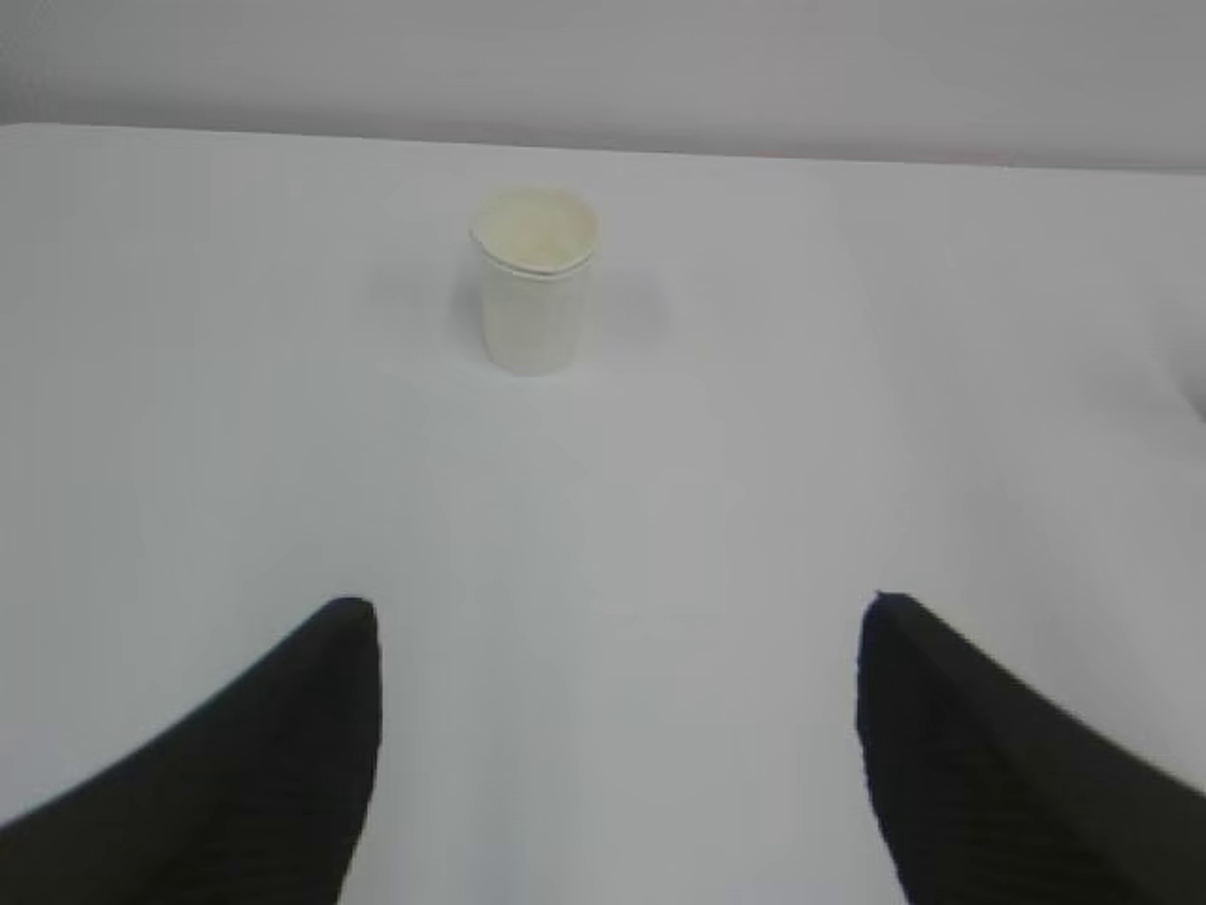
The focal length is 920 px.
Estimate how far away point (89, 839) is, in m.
0.069
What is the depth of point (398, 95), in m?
0.690
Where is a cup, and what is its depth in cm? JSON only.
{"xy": [534, 234], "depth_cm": 51.8}
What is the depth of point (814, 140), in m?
0.740
